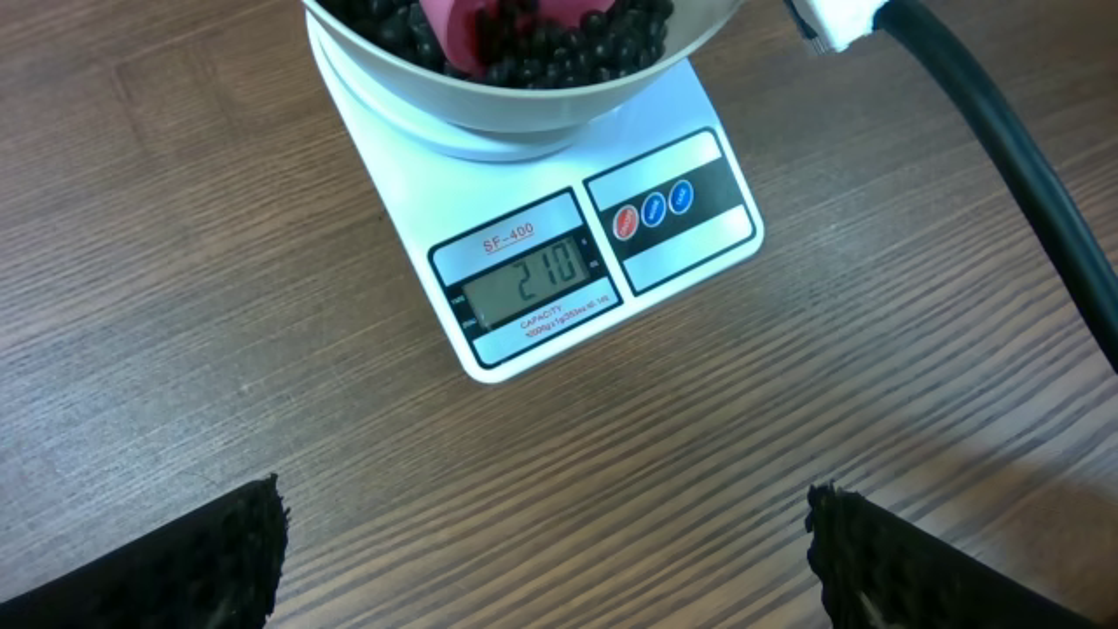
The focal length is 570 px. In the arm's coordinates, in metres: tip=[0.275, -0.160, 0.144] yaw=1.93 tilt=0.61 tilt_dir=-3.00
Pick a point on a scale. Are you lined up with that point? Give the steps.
Scale: pixel (577, 262)
Where the gripper would land, going straight down: (507, 440)
Error right in the picture: about 0.028 m
Error up in the picture: about 0.076 m
Picture right, in the arm's axes = (cos(yaw), sin(yaw)) = (cos(1.93), sin(1.93)) = (-0.352, 0.936)
Picture up, in the arm's axes = (-sin(yaw), cos(yaw)) = (-0.936, -0.352)
Move = error right * picture right + error up * picture up = 0.028 * (-0.352, 0.936) + 0.076 * (-0.936, -0.352) = (-0.081, -0.001) m
Goal = tip + move = (0.275, -0.160) + (-0.081, -0.001) = (0.194, -0.161) m
Distance to move = sqrt((-0.081)^2 + (-0.001)^2) = 0.081 m
Lined up (within 0.02 m)? 0.081 >= 0.02, so no
